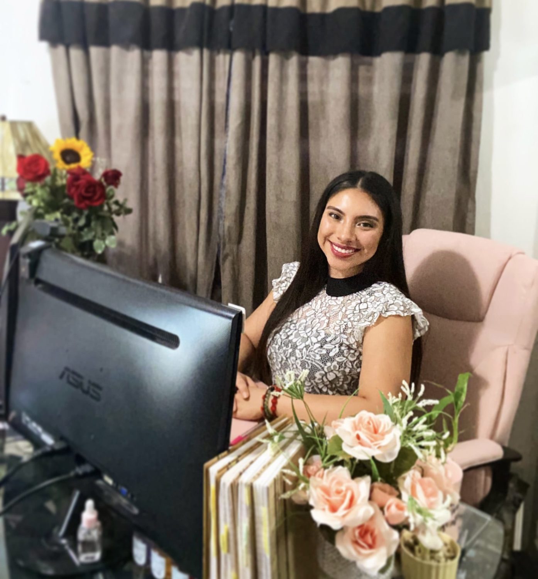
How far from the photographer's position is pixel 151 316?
0.76 meters

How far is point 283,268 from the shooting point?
99 centimetres

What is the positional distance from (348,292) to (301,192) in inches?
8.8

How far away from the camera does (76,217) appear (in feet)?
4.05

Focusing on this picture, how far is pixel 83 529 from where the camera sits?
0.92 m

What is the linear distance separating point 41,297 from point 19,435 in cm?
37

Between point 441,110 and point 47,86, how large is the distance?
36.9 inches

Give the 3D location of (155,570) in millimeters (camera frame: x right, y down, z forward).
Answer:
(-195, 485, 857)

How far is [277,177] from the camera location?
3.34ft

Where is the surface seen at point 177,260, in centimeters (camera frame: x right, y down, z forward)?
(-22, -7, 117)

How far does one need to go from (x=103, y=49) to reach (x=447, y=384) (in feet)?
3.57

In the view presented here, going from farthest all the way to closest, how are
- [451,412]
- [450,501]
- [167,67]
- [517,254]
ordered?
1. [167,67]
2. [517,254]
3. [451,412]
4. [450,501]

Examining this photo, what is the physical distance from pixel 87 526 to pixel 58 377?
0.92ft

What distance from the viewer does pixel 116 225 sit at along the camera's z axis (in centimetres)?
126

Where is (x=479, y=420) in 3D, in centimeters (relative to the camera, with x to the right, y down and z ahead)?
(38, 23, 89)

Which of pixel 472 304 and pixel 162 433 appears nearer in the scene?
pixel 162 433

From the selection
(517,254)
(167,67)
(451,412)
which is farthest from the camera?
(167,67)

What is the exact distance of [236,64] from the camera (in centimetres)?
106

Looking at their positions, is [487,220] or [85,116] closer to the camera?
[487,220]

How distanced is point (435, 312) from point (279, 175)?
410mm

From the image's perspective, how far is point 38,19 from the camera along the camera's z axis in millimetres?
1187

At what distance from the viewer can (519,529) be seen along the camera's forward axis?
2.83ft
